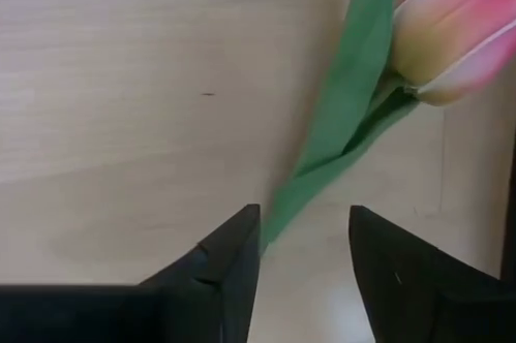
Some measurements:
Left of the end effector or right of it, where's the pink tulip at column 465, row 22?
My answer: right.
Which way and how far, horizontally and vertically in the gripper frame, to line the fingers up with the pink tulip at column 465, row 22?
Move 4.7 centimetres to the right and 5.9 centimetres up.
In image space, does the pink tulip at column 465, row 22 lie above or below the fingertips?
The pink tulip at column 465, row 22 appears above the fingertips in the 2D image.
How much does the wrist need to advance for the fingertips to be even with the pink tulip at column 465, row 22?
It's 1.2 centimetres.
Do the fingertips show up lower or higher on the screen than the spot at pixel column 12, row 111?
In the photo, the fingertips appear lower than the spot at pixel column 12, row 111.
